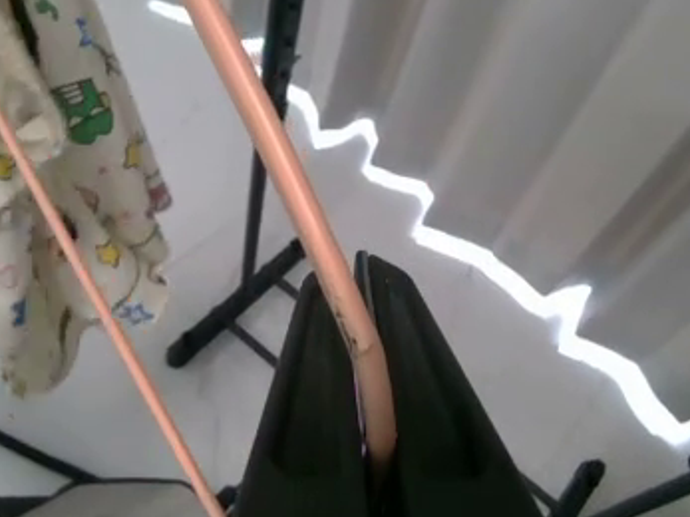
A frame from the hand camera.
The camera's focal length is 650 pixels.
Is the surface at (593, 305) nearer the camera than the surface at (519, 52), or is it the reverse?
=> the surface at (519, 52)
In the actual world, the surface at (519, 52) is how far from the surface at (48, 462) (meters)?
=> around 1.04m
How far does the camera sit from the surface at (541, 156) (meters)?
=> around 1.20m
